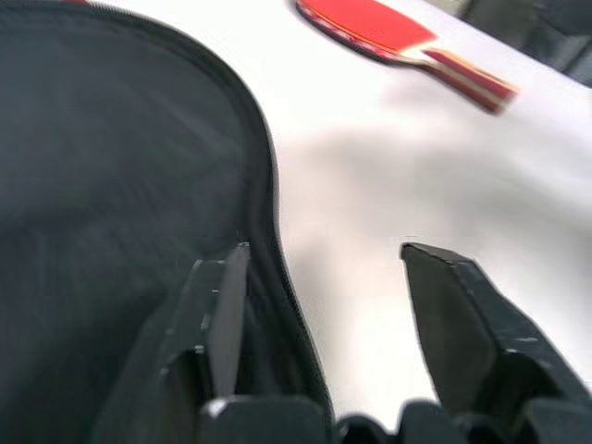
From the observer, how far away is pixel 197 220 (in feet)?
0.43

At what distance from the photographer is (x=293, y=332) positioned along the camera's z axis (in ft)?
0.36

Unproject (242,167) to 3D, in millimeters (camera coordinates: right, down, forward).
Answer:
(-26, -27, 177)

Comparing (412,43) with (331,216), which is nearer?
(331,216)

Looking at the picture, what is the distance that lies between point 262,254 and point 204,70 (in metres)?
0.14

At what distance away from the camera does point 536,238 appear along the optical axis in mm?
233

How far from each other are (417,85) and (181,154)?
0.26m

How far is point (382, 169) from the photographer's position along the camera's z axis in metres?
0.23

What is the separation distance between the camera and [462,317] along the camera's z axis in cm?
6.5

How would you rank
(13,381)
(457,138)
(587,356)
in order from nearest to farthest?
1. (13,381)
2. (587,356)
3. (457,138)

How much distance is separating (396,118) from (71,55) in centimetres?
22.1

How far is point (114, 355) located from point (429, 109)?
30.9cm

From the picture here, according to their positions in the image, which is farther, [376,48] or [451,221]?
[376,48]

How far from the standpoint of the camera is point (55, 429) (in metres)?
0.08

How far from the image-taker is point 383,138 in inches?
10.13

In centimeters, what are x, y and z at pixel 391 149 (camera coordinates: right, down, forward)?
(6.6, -5.1, 25.0)

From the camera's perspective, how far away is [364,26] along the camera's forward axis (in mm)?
359

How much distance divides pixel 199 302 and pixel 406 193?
0.601ft

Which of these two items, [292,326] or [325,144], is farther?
[325,144]

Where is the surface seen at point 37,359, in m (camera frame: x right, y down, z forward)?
(-0.060, 0.032, 0.084)

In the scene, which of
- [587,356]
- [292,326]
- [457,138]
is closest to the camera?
[292,326]

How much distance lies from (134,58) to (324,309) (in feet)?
0.60

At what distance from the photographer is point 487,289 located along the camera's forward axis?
6.6 cm
